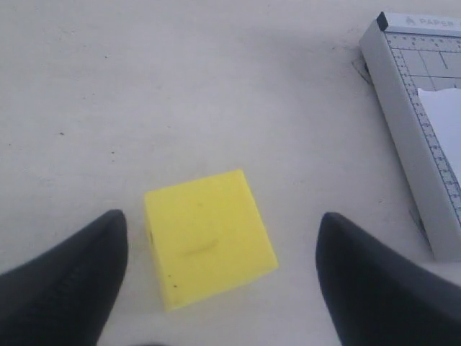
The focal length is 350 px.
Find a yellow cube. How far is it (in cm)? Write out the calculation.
Position in the image: (210, 244)
Opposite edges: (194, 181), (222, 290)
Apparent size = √((222 − 194)² + (290 − 181)²) = 113 px
Physical size ≈ 6.2 cm
Depth = focal length × physical size / apparent size = 350 × 6.2 / 113 = 19.2 cm
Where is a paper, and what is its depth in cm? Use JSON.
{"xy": [442, 104], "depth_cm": 29.8}
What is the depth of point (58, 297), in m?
0.08
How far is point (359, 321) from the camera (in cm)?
8.9
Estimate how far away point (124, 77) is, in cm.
30.4
